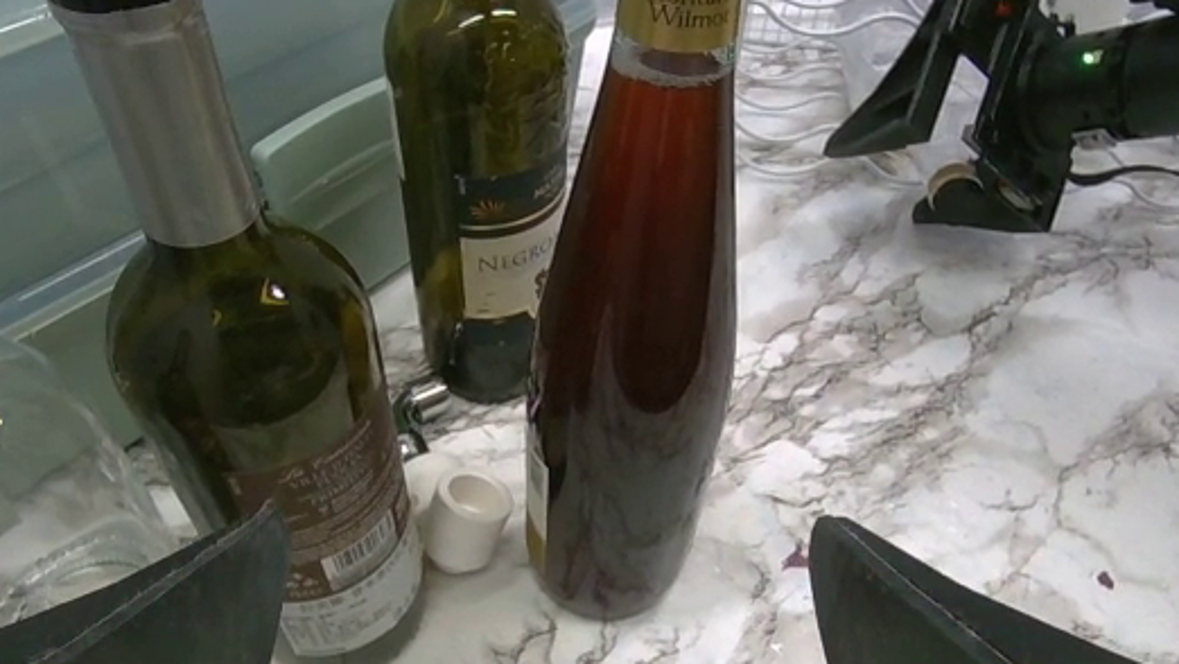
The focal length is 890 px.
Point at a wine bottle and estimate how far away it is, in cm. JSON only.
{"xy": [247, 367], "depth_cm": 23.5}
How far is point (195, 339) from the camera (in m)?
0.23
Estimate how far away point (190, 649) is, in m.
0.11
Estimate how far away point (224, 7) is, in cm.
35.6
